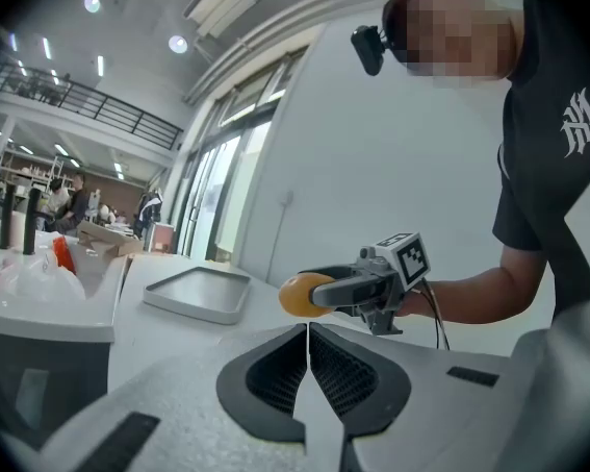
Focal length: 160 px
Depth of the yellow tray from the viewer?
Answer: can't see any yellow tray
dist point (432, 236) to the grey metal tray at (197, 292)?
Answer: 87.1 cm
